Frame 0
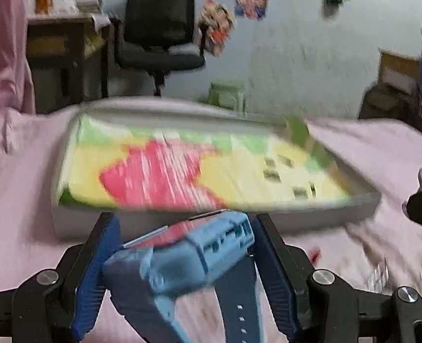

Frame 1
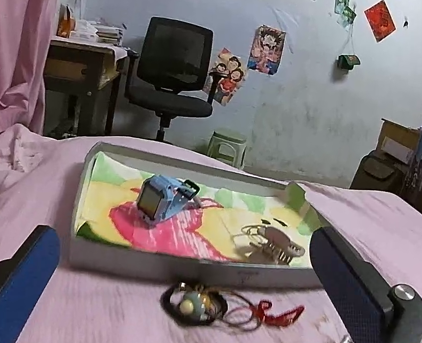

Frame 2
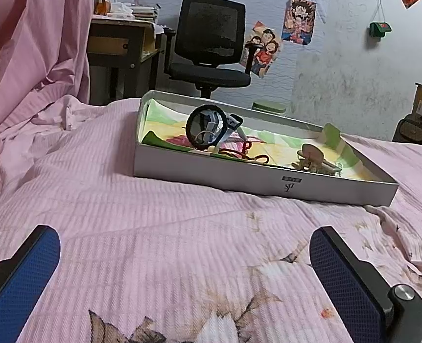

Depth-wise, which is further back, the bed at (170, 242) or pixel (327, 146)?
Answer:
pixel (327, 146)
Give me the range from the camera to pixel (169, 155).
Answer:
about 28 cm
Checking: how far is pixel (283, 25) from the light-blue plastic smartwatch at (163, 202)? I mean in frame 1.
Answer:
about 222 cm
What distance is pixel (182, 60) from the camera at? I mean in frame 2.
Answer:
about 197 cm
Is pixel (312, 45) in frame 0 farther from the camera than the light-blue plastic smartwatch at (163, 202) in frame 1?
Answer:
yes
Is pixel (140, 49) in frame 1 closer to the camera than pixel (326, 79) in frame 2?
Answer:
yes
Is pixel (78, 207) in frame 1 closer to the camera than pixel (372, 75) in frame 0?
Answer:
yes
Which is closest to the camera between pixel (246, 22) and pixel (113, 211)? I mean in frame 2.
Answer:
pixel (113, 211)
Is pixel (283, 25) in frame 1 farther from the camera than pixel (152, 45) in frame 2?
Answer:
yes
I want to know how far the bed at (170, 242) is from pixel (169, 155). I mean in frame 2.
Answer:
about 11 cm
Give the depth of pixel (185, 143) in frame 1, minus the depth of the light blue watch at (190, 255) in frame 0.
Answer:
221 cm
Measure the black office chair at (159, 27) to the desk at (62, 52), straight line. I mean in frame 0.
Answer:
about 103 cm
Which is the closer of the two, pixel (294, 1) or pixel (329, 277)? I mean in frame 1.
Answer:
pixel (329, 277)
